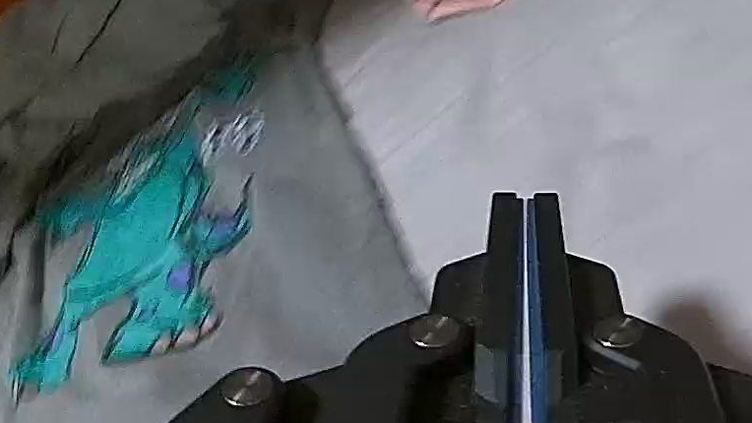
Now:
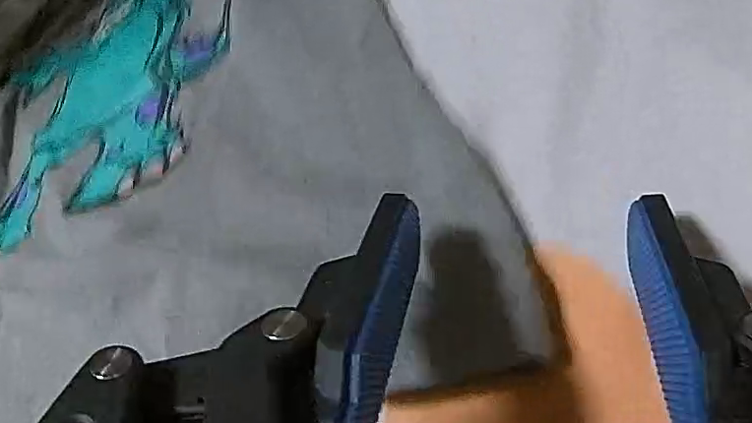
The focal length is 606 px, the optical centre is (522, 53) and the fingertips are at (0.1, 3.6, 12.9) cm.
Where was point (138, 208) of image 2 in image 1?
[172, 366]
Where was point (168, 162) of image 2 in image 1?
[201, 331]
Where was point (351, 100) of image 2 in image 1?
[360, 300]
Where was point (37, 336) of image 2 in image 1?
out of view
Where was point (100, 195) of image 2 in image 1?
[136, 350]
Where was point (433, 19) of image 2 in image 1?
[428, 226]
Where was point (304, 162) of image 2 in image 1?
[323, 349]
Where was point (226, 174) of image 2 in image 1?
[254, 348]
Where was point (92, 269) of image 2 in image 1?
[129, 416]
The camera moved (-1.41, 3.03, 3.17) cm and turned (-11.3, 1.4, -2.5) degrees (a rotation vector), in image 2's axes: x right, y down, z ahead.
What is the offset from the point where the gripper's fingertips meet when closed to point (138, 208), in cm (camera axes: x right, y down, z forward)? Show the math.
In image 1: (172, 366)
Lens distortion: too large to triangulate
Estimated depth ≈ 20.6 cm
Right of the camera ≈ -15.8 cm
Down from the camera ≈ 6.3 cm
From the fingertips = (right, down, depth) − fingertips = (-15.8, 6.3, 20.6) − (0.1, 3.6, 12.9) = (-15.9, 2.7, 7.7) cm
Would the fingertips close on that exact spot? no
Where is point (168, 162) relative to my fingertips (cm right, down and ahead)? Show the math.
In image 1: (201, 331)
Lens distortion: too large to triangulate
Estimated depth ≈ 21.8 cm
Right of the camera ≈ -14.7 cm
Down from the camera ≈ 4.6 cm
From the fingertips = (right, down, depth) − fingertips = (-14.7, 4.6, 21.8) − (0.1, 3.6, 12.9) = (-14.8, 1.0, 8.9) cm
Would the fingertips close on that exact spot? no
